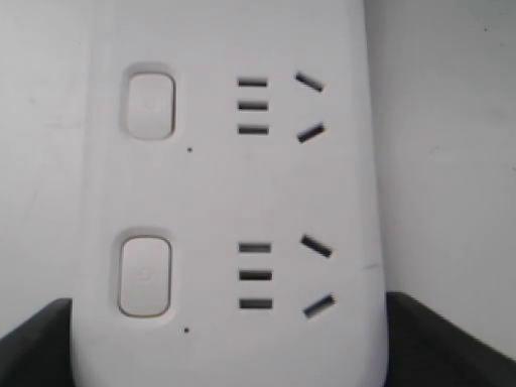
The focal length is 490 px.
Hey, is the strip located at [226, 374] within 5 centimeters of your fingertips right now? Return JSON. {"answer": true}
